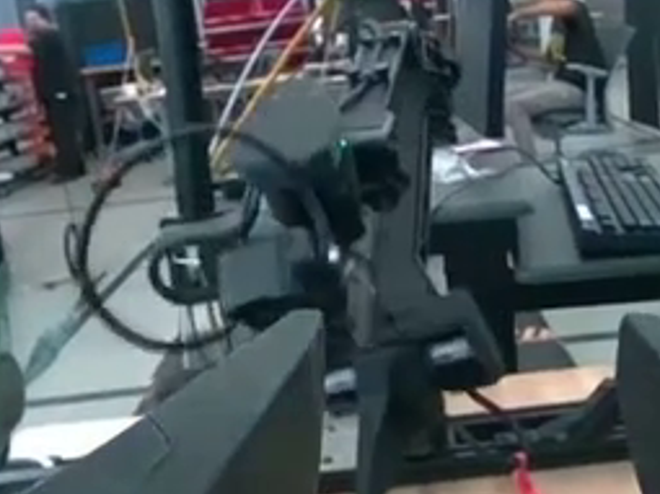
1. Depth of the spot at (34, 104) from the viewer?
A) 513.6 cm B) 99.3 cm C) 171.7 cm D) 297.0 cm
A)
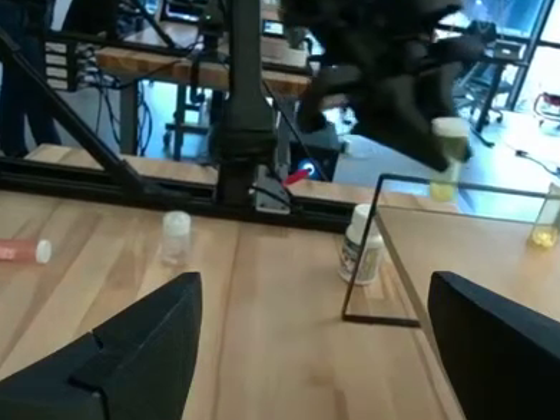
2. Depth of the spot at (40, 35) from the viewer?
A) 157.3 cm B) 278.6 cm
A)
